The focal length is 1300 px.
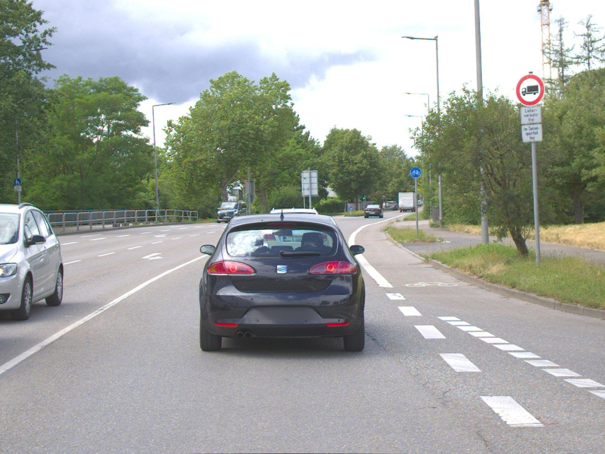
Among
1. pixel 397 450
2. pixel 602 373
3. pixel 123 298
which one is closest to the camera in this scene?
pixel 397 450

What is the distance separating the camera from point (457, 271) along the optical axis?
29371 mm

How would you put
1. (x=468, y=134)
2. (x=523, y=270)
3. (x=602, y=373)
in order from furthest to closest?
(x=468, y=134), (x=523, y=270), (x=602, y=373)

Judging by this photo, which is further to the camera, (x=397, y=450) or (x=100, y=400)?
(x=100, y=400)

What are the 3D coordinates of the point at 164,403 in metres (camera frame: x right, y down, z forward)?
(-1.07, 1.37, 10.09)

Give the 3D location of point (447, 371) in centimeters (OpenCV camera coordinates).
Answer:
(137, 135, 1225)

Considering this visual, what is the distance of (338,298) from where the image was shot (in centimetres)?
1251

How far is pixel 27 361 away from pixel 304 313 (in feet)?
9.14

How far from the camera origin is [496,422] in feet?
30.7

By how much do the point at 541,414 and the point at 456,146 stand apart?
1638cm

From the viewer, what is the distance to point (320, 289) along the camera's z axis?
12.6 metres

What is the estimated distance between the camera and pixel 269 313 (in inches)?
492

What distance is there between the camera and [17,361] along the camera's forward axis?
12685 millimetres

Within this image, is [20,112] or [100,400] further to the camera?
[20,112]

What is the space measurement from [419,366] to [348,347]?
80 cm

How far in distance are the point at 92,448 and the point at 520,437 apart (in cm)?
284

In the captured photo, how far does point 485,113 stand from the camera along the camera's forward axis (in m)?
26.5

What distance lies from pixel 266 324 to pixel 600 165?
41981 millimetres

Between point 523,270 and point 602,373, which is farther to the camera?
point 523,270

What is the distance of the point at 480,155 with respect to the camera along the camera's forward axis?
25253mm

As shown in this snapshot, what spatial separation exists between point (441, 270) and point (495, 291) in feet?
22.5

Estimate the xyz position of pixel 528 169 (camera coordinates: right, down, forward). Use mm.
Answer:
(4601, -1166, 26449)

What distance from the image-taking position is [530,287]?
69.4 feet
